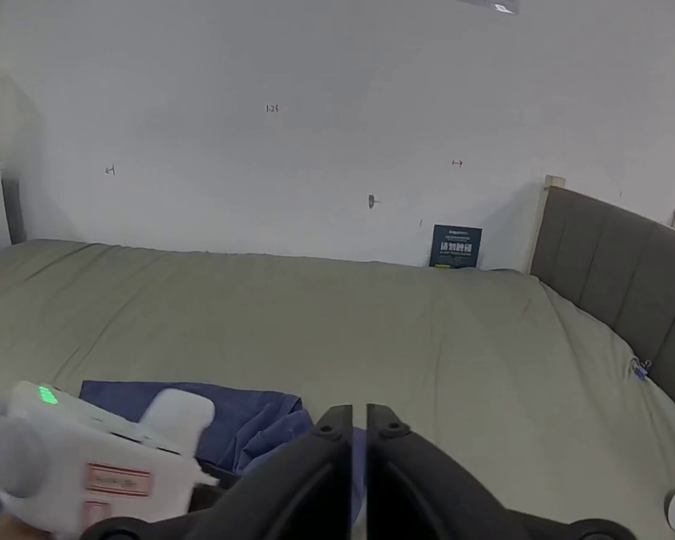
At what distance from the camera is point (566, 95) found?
0.893 metres

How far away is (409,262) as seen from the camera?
3.776 ft

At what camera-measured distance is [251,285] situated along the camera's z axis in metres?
0.848

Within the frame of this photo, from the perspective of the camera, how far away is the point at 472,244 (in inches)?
43.99

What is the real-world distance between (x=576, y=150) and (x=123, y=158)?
1.643m

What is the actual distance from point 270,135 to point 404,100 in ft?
1.437

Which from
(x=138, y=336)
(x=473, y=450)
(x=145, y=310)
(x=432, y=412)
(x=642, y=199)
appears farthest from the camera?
(x=642, y=199)

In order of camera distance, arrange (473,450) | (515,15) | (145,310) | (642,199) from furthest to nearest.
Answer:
(642,199) → (515,15) → (145,310) → (473,450)

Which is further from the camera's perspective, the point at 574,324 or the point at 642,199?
the point at 642,199

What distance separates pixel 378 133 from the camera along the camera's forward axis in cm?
99.8

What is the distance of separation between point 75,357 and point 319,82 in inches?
37.98

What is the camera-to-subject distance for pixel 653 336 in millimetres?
463

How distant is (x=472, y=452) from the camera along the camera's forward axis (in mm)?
390

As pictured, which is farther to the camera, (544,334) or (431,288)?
(431,288)

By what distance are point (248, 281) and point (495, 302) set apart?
25.37 inches

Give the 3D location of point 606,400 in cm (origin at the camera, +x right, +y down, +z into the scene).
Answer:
(45.9, 22.8, 43.1)

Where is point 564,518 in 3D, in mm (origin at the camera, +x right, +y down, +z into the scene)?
(264, 300, 269)

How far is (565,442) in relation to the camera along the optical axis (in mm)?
377

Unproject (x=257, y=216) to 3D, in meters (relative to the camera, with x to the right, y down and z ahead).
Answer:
(-0.271, -0.180, 1.107)

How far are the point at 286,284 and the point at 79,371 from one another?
534 millimetres

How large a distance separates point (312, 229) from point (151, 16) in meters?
0.979

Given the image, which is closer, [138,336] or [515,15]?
[138,336]

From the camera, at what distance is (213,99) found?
0.968 meters
